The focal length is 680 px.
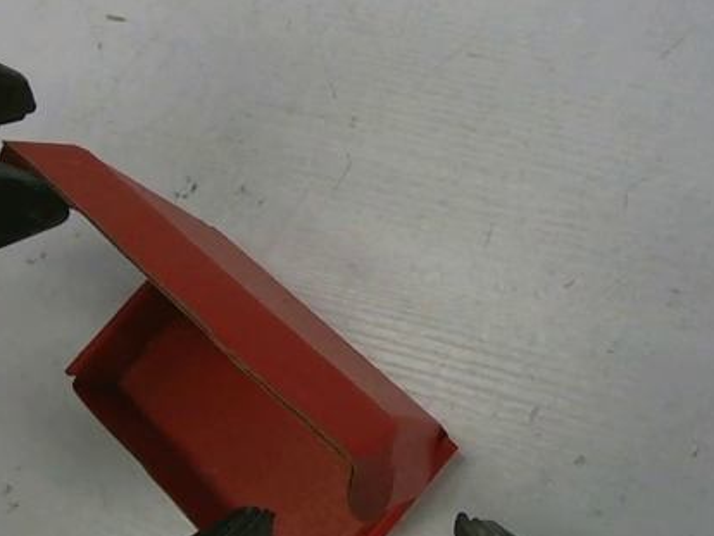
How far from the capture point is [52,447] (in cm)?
28.3

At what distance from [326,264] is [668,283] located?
129 millimetres

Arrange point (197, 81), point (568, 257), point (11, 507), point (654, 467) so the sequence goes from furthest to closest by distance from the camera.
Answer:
point (197, 81), point (11, 507), point (568, 257), point (654, 467)

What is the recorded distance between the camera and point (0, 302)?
0.31 m

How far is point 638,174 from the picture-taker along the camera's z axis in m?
0.26

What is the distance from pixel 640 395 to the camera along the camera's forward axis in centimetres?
23.4

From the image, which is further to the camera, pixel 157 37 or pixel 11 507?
pixel 157 37

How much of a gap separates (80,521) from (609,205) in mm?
242

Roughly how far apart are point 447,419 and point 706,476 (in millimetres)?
88

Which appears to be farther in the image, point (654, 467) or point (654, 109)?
point (654, 109)

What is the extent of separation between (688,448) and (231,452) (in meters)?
0.17

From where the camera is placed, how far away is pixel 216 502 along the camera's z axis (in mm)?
257

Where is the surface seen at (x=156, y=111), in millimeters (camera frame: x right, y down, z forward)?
(-95, -74, 321)

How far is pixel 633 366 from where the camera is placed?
237 mm

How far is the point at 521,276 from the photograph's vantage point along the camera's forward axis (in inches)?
10.10

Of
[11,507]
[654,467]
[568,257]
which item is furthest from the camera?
[11,507]

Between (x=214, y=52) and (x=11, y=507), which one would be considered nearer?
(x=11, y=507)

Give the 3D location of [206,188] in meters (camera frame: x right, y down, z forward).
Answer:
(-0.067, -0.035, 0.302)

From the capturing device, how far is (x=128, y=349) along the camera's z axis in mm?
280

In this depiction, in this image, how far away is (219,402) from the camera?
0.27 metres

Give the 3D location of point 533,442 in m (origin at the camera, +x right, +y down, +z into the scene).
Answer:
(0.062, 0.061, 0.238)

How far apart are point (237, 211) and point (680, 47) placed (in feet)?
0.64

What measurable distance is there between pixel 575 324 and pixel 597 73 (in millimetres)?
105
